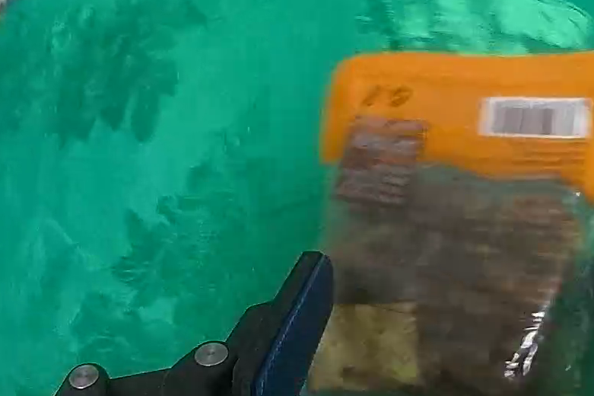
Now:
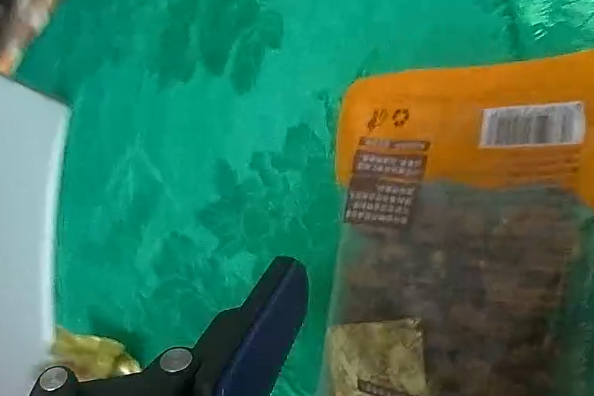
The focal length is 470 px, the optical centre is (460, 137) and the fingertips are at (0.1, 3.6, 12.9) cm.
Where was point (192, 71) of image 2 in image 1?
[91, 129]
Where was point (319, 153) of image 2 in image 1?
[224, 188]
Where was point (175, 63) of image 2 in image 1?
[73, 123]
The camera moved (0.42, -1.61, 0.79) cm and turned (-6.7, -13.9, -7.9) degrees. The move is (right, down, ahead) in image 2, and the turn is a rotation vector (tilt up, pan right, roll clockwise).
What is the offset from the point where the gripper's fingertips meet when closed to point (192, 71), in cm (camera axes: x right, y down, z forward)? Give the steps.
Match in image 1: (91, 129)
Lens distortion: too large to triangulate
Depth ~ 21.6 cm
Right of the camera ~ -14.1 cm
Down from the camera ~ -3.4 cm
From the fingertips = (right, down, depth) - fingertips = (-14.1, -3.4, 21.6) - (0.1, 3.6, 12.9) = (-14.2, -7.0, 8.7) cm
Between the fingers? no
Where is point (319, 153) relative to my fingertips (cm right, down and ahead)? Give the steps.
Match in image 1: (224, 188)
Lens distortion: significant, but it mostly cancels in the depth
With the camera's turn undone = (224, 188) rotated by (6.7, 13.9, 7.9) degrees = (353, 108)
Shift in y = 108 - 153 = -45 px
Pixels from centre = 108 - 137 = -29 px
Depth = (focal length * move down - pixels from centre * move ahead) / shift = (470 * (-1.61) - (-29) * 0.79) / (-45) = (-756.7 - (-22.91)) / (-45) = -733.79 / (-45) = 16.3 cm
Right of the camera = (x - centre x) * depth / focal length = (319 - 460) * 16.3 / 470 = -4.9 cm
Down from the camera = (y - centre y) * depth / focal length = (153 - 137) * 16.3 / 470 = 0.6 cm
From the fingertips = (right, down, depth) - fingertips = (-4.9, 0.6, 16.3) - (0.1, 3.6, 12.9) = (-5.0, -3.0, 3.4) cm
Between the fingers? no
